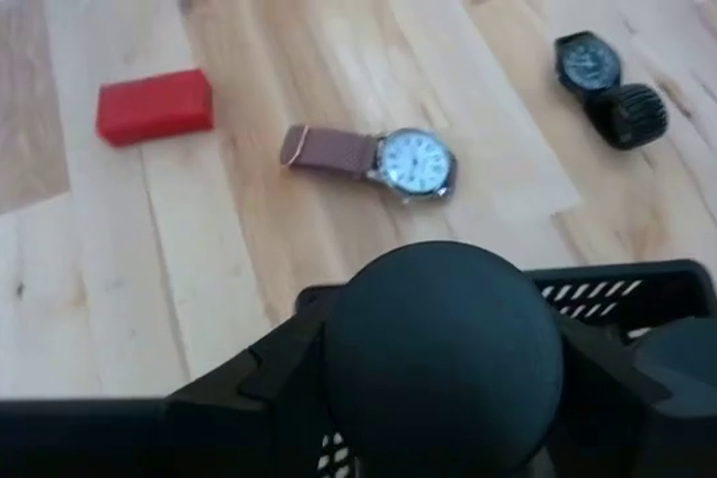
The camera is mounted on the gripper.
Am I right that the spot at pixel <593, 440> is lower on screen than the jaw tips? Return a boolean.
True.
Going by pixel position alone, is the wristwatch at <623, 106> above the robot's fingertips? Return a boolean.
True.
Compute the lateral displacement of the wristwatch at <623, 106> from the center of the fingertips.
11.0 centimetres to the right.
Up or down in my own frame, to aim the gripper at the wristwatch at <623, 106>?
Up.
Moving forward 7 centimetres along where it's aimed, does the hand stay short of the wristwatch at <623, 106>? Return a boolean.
True
